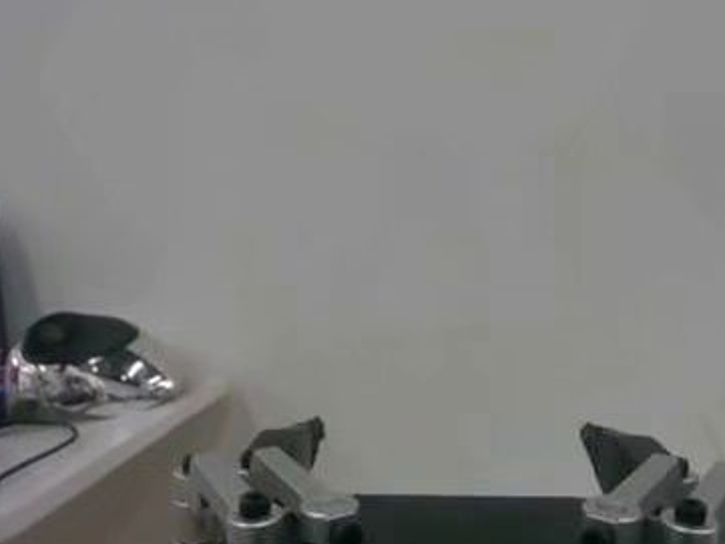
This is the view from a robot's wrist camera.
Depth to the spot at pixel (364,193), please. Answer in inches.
about 29 inches

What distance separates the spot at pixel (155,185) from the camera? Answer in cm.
about 81 centimeters

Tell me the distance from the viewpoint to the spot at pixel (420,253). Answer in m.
about 0.72 meters

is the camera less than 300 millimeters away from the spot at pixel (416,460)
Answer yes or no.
no

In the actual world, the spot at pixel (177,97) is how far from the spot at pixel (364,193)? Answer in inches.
about 10 inches

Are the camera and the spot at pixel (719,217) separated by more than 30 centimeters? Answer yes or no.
yes

